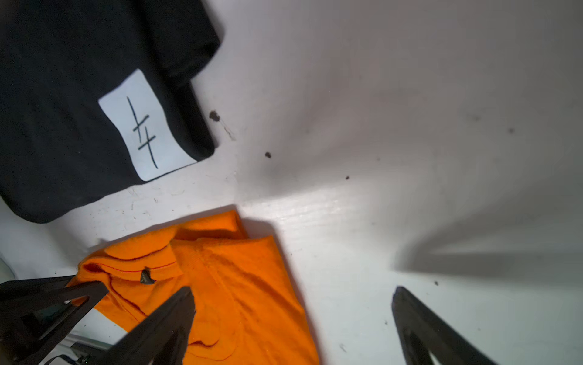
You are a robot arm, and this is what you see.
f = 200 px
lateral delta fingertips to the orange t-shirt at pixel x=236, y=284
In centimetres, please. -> left by 3.7
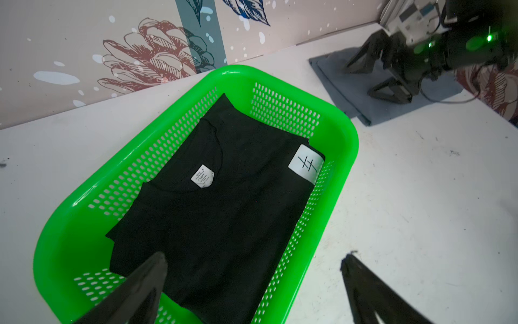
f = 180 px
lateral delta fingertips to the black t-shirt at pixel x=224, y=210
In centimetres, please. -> left by 4.8
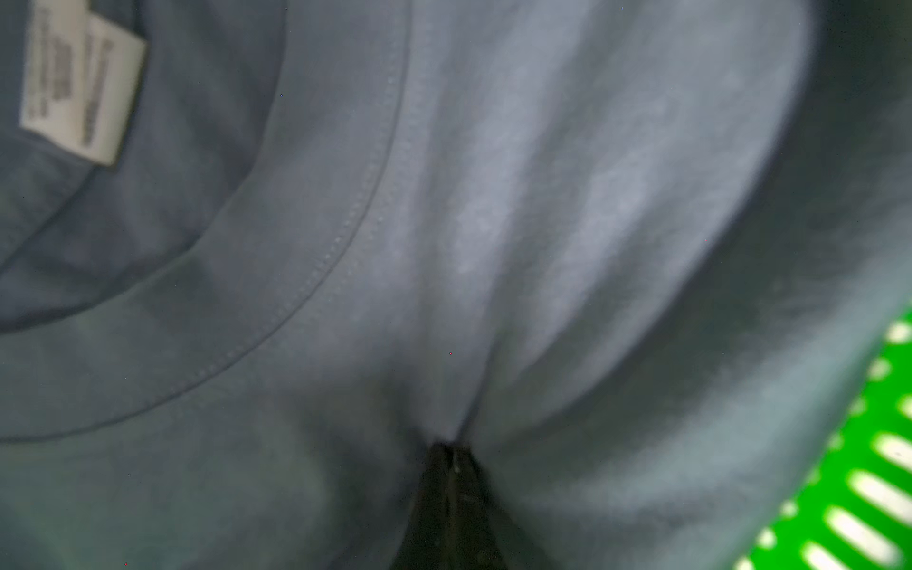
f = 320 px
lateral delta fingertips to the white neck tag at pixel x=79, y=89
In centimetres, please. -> left by 8.9
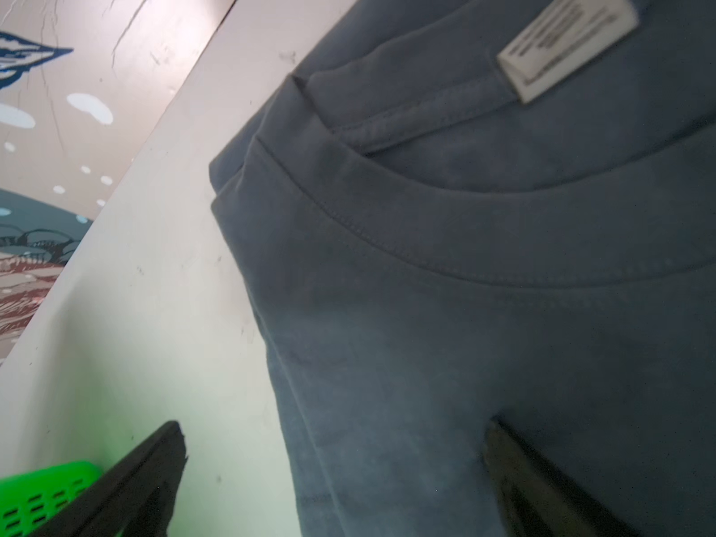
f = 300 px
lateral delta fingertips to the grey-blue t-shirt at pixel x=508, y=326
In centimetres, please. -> right by 5.3
